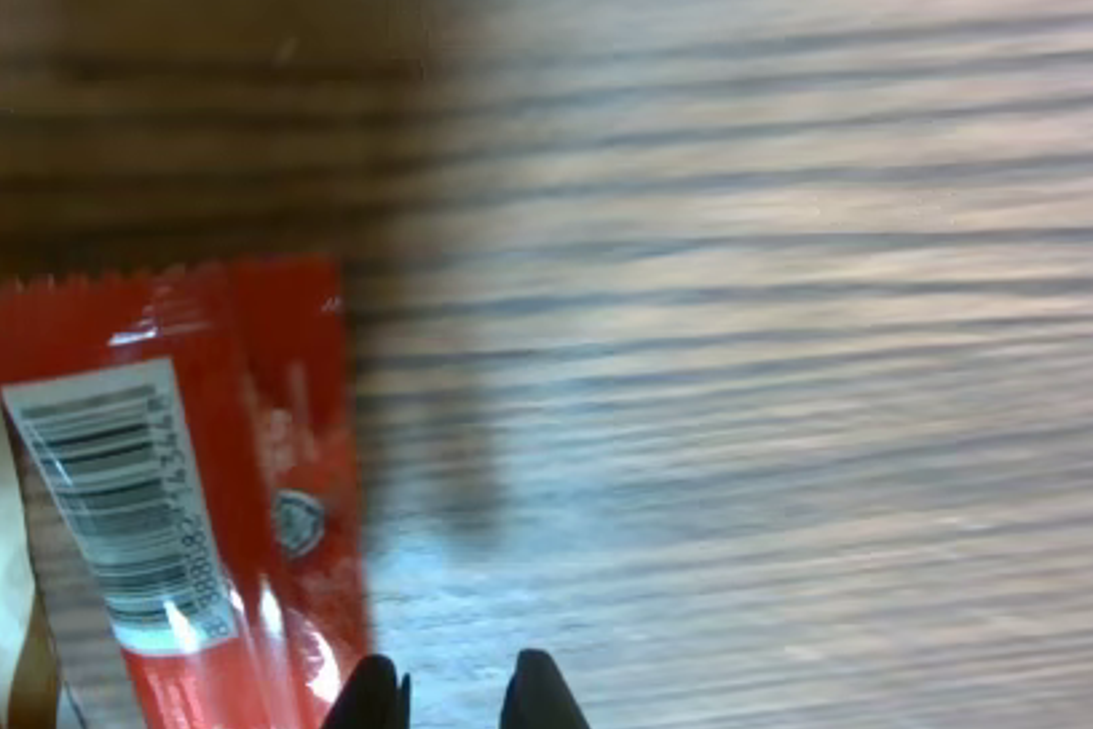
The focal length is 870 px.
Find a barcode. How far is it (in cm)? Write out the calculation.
Pixel: (100, 419)
Opposite edges: (68, 526), (201, 493)
Span in the image = √((201 − 68)² + (526 − 493)²) = 137 px
Real span ≈ 1.4 cm
Distance from the camera = focal length × real span ÷ span in the image = 870 × 1.4 ÷ 137 = 8.9 cm
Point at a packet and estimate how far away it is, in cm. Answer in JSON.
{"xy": [164, 373], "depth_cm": 8.5}
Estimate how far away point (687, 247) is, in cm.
9.6
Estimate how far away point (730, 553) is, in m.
0.12
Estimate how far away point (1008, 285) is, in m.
0.10
